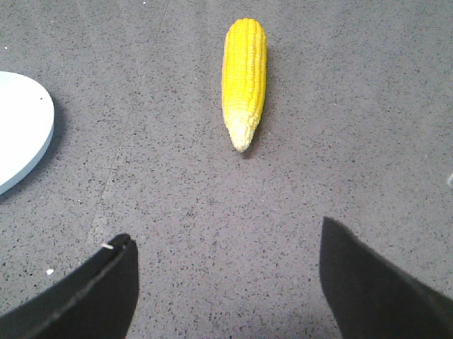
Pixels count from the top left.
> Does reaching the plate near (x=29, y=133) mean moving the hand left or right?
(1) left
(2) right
(1) left
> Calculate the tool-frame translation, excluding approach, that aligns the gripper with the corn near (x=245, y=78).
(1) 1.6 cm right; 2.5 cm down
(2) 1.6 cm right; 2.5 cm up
(2) 1.6 cm right; 2.5 cm up
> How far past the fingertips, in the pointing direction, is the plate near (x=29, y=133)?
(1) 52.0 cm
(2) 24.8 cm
(2) 24.8 cm
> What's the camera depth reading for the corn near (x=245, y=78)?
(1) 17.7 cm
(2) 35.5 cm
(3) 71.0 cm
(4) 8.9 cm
(2) 35.5 cm
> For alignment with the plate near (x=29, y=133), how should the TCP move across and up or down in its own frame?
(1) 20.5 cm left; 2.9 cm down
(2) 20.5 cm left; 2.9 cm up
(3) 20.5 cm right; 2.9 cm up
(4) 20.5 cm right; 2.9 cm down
(1) 20.5 cm left; 2.9 cm down
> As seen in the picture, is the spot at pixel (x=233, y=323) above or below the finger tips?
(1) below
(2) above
(1) below
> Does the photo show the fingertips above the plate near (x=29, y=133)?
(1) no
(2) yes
(1) no
